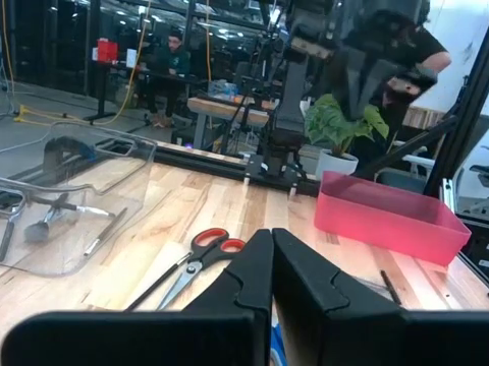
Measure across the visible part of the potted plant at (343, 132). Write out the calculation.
Real span ≈ 18.5 cm
Endpoints: (311, 140), (384, 123)
Span in the image = √((384 - 311)² + (140 - 123)²) = 75 px
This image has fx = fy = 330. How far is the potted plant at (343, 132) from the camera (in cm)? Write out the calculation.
Depth = focal length · real span / span in the image = 330 · 18.5 / 75 = 81.4 cm
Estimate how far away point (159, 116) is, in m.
4.145
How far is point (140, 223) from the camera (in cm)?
51.0
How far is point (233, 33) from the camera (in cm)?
392.7
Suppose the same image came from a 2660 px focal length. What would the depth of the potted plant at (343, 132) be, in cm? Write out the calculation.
Depth = focal length · real span / span in the image = 2660 · 18.5 / 75 = 656.1 cm
